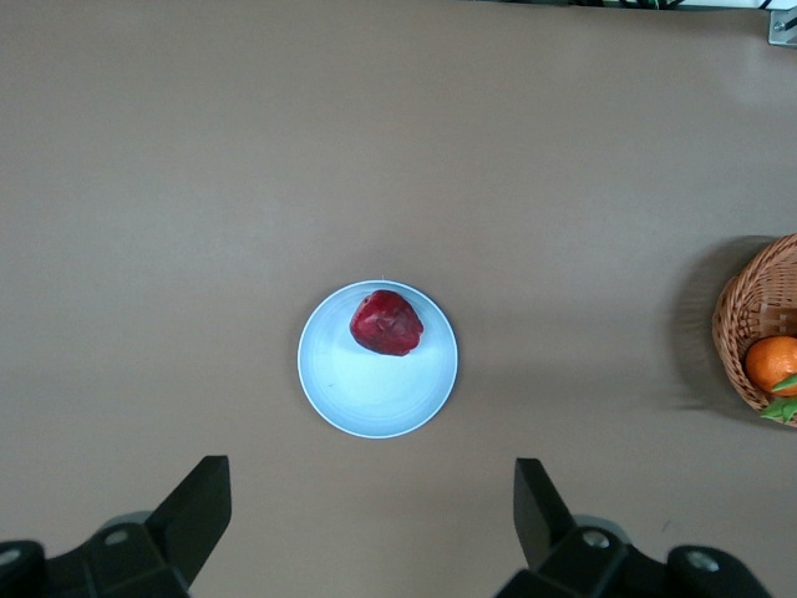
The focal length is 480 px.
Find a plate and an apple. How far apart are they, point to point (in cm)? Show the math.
Plate: at (375, 393), depth ~ 62.4 cm
Apple: at (387, 322), depth ~ 53.6 cm
Gap in the image plane ~ 9.7 cm
Depth gap = 62.4 - 53.6 = 8.8 cm
Total distance = sqrt(gap in the image plane**2 + depth gap**2) = sqrt(9.7**2 + 8.8**2) = 13.1 cm
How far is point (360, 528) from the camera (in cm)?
64.2
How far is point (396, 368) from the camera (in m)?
0.622
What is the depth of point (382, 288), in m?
0.608
